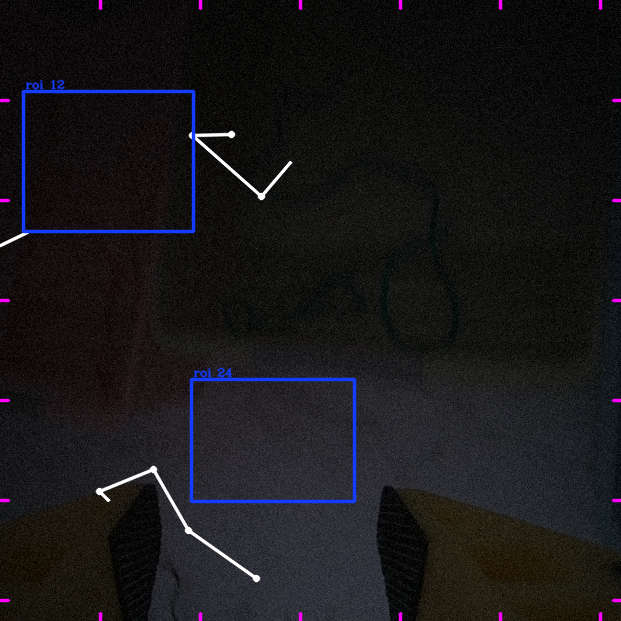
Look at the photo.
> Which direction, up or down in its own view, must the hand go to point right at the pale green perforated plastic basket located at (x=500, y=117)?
up
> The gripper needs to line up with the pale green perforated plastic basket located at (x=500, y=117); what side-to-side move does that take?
13.0cm right
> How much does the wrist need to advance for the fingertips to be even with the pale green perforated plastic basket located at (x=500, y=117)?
roughly 24.1cm
